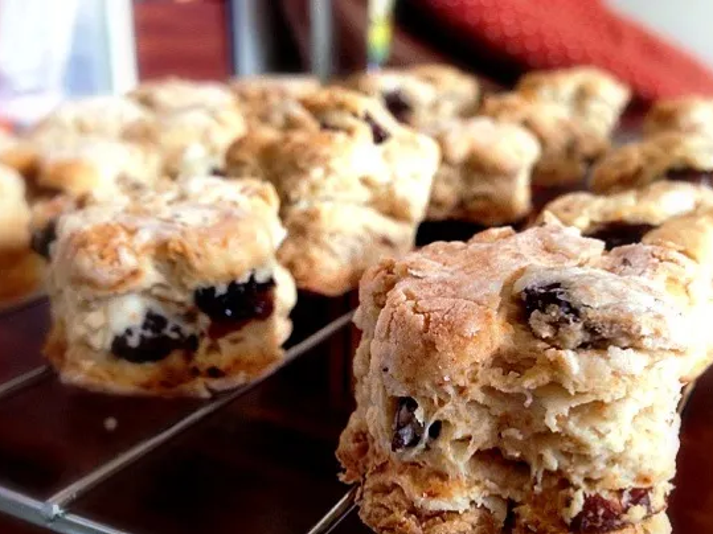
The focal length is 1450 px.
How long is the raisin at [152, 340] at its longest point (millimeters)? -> 17 millimeters
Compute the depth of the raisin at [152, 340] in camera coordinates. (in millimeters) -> 289 millimeters
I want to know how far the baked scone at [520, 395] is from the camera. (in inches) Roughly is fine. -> 9 inches
